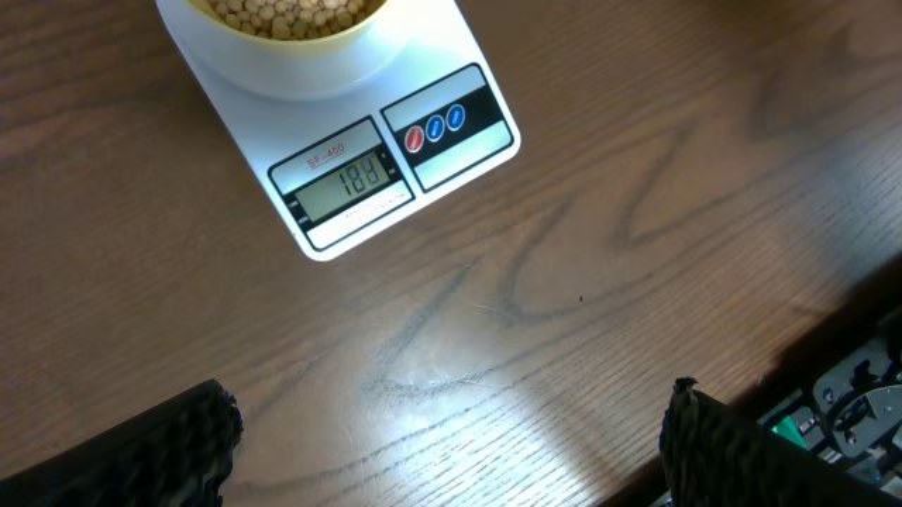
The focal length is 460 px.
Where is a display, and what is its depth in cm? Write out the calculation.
Location: (353, 182)
Edge pixels: (303, 207), (382, 166)
Size in pixels = √((382 − 303)² + (207 − 166)²) = 89 px
True size ≈ 5.2 cm
Depth = focal length × true size ÷ size in pixels = 460 × 5.2 ÷ 89 = 26.9 cm
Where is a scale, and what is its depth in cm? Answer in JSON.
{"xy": [358, 155], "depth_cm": 26.7}
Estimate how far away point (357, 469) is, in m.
0.292
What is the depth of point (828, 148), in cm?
35.7
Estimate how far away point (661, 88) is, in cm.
32.8
